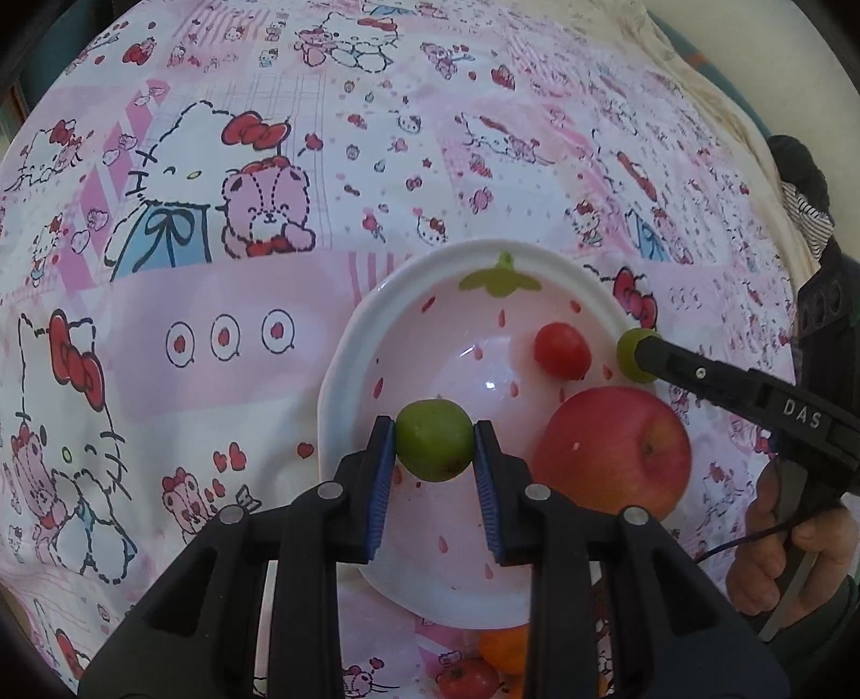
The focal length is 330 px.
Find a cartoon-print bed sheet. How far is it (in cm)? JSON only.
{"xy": [215, 280], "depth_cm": 11.5}
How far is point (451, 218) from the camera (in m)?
0.17
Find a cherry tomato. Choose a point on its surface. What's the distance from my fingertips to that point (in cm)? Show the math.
Where the fingertips would meet: pixel (431, 431), depth: about 13.1 cm
Cherry tomato: pixel (562, 350), depth: about 16.6 cm
Ahead = object depth - fingertip depth = 16.6 - 13.1 = 3.5 cm
Right of the fingertips: about 6.9 cm
Down from the fingertips: about -3.2 cm
Straight-line distance = sqrt(ahead^2 + right^2 + down^2) = sqrt(3.5^2 + 6.9^2 + (-3.2)^2) = 8.4 cm
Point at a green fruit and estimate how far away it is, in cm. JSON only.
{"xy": [434, 439], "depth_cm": 10.7}
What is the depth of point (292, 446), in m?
0.12
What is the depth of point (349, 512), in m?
0.07
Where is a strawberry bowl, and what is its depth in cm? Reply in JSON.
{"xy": [344, 366], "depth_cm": 12.3}
